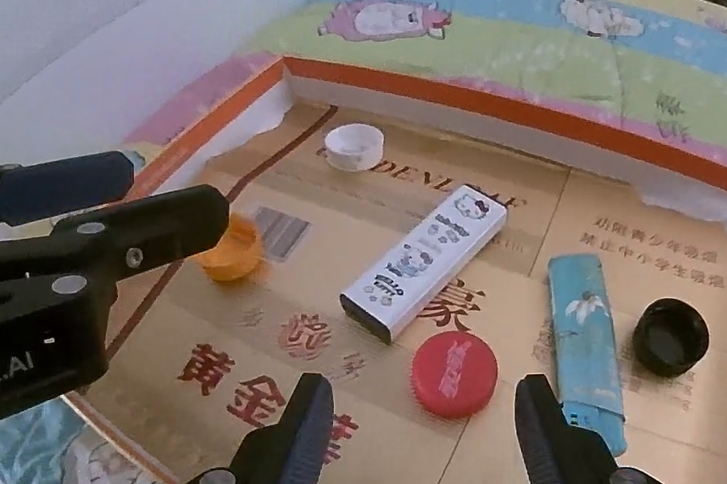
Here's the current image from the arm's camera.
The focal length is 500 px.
If we want the white cap seen at (354, 147) and the black cap seen at (670, 336) less likely to touch, which way should the white cap seen at (354, 147) be nudged sideways in the picture, right or left?
=> left
If I push the black cap seen at (670, 336) from its left side, will it move away from the centre or toward the centre of the photo?
=> away from the centre
If a robot that mixes up left and right were told to grab the one on the left in this view, which of the orange cap seen at (233, 252) or the red cap seen at (454, 373) would it grab?
=> the red cap
Moving leftward in the image from the blue lighter seen at (585, 341), is the gripper heading toward or away from the red cap seen at (454, 373)?
=> toward
If someone blew on the orange cap seen at (233, 252) from the side facing away from the middle of the photo, which way would it drift in the image, right or left?
=> right
Would the centre of the photo get closer to the blue lighter seen at (585, 341) if the blue lighter seen at (585, 341) were nudged slightly leftward?
=> yes
